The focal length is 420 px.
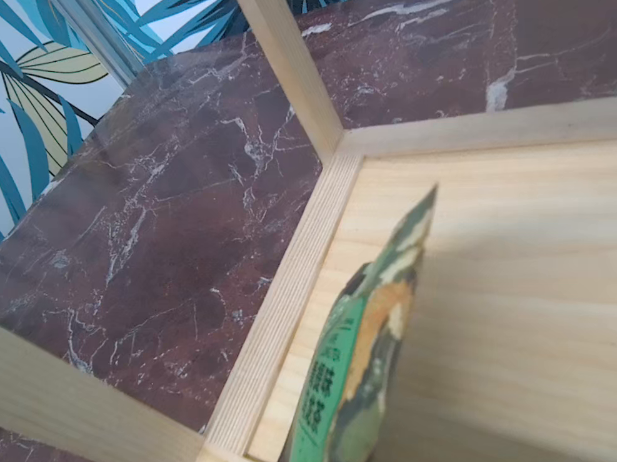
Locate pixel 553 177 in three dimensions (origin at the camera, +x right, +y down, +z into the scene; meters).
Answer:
(0.095, -0.019, 0.166)

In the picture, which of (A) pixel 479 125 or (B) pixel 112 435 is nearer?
(B) pixel 112 435

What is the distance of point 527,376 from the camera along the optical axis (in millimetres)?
126

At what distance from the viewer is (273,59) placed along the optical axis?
200 millimetres

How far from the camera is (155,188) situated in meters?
0.357

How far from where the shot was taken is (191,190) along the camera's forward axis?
330mm

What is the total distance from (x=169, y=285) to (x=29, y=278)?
183mm

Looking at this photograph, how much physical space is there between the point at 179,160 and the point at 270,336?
236mm

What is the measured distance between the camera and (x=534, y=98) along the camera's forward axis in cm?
22.5

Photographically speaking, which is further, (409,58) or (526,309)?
(409,58)

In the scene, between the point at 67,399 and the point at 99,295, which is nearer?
the point at 67,399

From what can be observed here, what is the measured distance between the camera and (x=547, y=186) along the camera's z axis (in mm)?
165

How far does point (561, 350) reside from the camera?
4.99 inches

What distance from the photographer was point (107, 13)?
1.889 feet

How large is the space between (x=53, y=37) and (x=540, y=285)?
2.078 feet

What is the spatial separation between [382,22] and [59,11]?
17.68 inches

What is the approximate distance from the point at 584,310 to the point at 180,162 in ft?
1.034

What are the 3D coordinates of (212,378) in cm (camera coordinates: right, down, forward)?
(-4.9, 7.0, 20.8)

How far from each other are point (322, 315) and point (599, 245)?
10.2cm

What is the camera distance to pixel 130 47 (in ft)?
1.988

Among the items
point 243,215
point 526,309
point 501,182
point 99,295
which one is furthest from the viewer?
point 99,295

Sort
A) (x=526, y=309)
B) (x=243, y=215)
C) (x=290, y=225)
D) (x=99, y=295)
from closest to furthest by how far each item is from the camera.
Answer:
(x=526, y=309) → (x=290, y=225) → (x=243, y=215) → (x=99, y=295)

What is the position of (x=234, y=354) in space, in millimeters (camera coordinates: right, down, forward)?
(-38, 60, 212)
